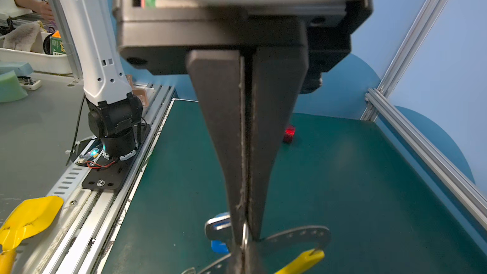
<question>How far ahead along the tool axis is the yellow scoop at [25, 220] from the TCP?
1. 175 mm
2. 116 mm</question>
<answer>1.</answer>
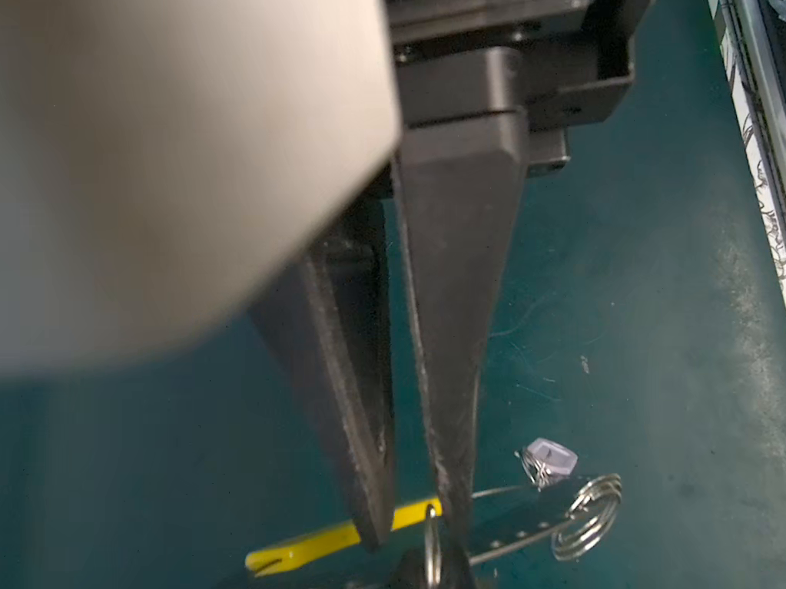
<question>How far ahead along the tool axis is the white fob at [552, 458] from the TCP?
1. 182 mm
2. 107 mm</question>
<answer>1.</answer>
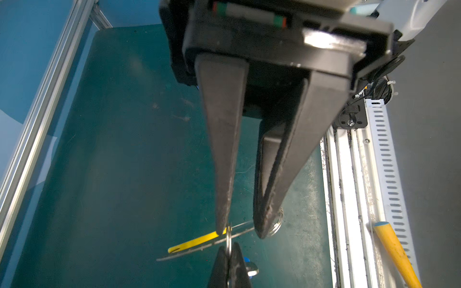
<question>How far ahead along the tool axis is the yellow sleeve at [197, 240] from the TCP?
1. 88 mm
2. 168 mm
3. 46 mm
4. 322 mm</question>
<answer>2.</answer>
